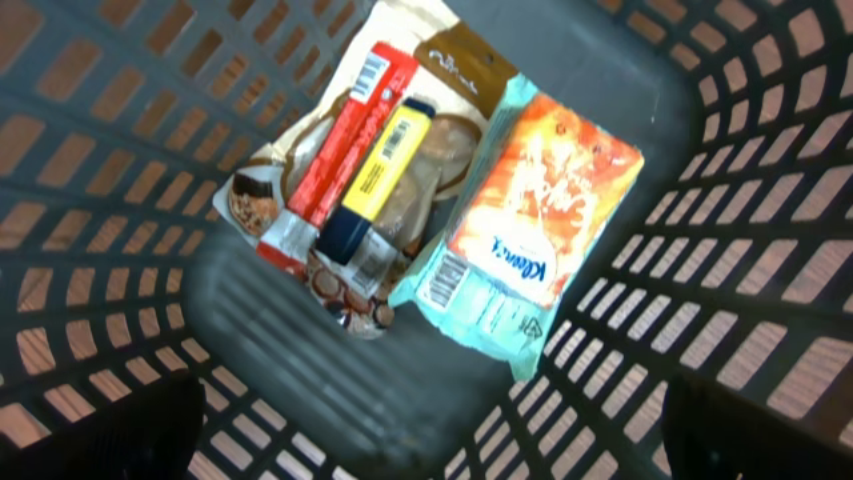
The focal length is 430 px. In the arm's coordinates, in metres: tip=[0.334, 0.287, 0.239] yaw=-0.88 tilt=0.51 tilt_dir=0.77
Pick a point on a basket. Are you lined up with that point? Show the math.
Basket: at (152, 87)
Where the gripper would land: (435, 323)
Offset right in the picture ≈ -0.130 m
Offset up in the picture ≈ 0.108 m
Picture right, in the arm's axes = (cos(yaw), sin(yaw)) = (cos(-0.88), sin(-0.88)) = (0.637, -0.771)
Picture up, in the arm's axes = (-sin(yaw), cos(yaw)) = (0.771, 0.637)
Move = offset right × picture right + offset up × picture up = -0.130 × (0.637, -0.771) + 0.108 × (0.771, 0.637) = (0.000, 0.169) m
Goal = tip + move = (0.334, 0.287) + (0.000, 0.169) = (0.334, 0.456) m
Distance to move = √(0.000² + 0.169²) = 0.169 m
Lined up (within 0.02 m)? 0.169 ≥ 0.02, so no
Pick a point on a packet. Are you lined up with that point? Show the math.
Packet: at (555, 172)
Where the gripper would land: (435, 323)
Offset right in the picture ≈ 0.048 m
Offset up in the picture ≈ 0.066 m
Picture right, in the arm's axes = (cos(yaw), sin(yaw)) = (cos(-0.88), sin(-0.88)) = (0.637, -0.771)
Picture up, in the arm's axes = (-sin(yaw), cos(yaw)) = (0.771, 0.637)
Move = offset right × picture right + offset up × picture up = 0.048 × (0.637, -0.771) + 0.066 × (0.771, 0.637) = (0.081, 0.005) m
Goal = tip + move = (0.334, 0.287) + (0.081, 0.005) = (0.415, 0.292) m
Distance to move = √(0.081² + 0.005²) = 0.081 m
Lined up (within 0.02 m)? 0.081 ≥ 0.02, so no
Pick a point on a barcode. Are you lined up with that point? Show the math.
Barcode: at (375, 67)
Where the gripper would land: (435, 323)
Offset right in the picture ≈ -0.041 m
Offset up in the picture ≈ 0.155 m
Picture right, in the arm's axes = (cos(yaw), sin(yaw)) = (cos(-0.88), sin(-0.88)) = (0.637, -0.771)
Picture up, in the arm's axes = (-sin(yaw), cos(yaw)) = (0.771, 0.637)
Move = offset right × picture right + offset up × picture up = -0.041 × (0.637, -0.771) + 0.155 × (0.771, 0.637) = (0.093, 0.130) m
Goal = tip + move = (0.334, 0.287) + (0.093, 0.130) = (0.427, 0.417) m
Distance to move = √(0.093² + 0.130²) = 0.160 m
Lined up (within 0.02 m)? 0.160 ≥ 0.02, so no
